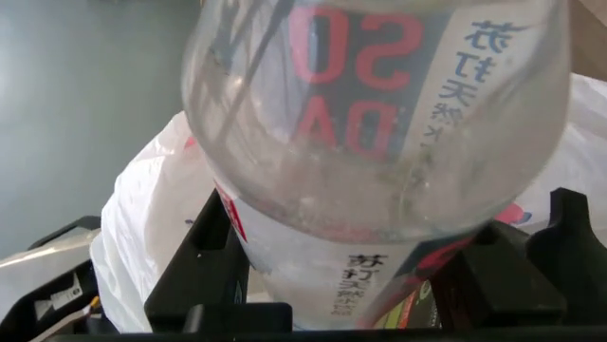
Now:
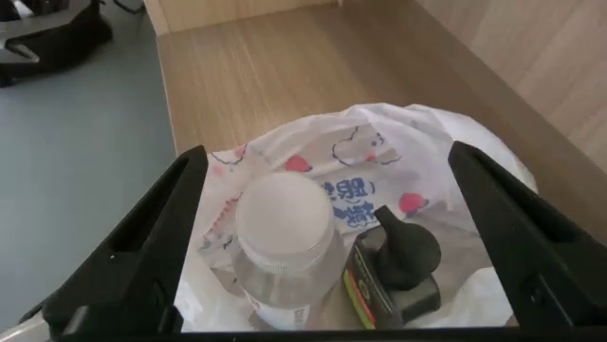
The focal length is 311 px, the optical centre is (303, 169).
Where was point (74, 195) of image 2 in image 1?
[109, 135]
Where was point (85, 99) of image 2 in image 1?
[136, 41]
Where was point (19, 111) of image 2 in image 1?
[73, 44]
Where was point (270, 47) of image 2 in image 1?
out of view
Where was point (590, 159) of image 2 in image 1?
out of view
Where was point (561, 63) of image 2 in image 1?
out of view
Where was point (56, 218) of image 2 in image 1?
[89, 154]
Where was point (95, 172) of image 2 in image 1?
[132, 116]
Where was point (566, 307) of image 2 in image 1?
on the gripper
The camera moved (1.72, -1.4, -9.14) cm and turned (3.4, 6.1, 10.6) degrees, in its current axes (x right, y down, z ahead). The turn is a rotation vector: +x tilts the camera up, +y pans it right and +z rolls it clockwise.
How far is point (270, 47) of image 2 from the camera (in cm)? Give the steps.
Match in image 1: out of view, so can't triangulate
Estimated depth ≈ 51.0 cm
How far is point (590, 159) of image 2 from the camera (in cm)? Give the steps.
Match in image 1: out of view, so can't triangulate
Estimated depth ≈ 38.0 cm
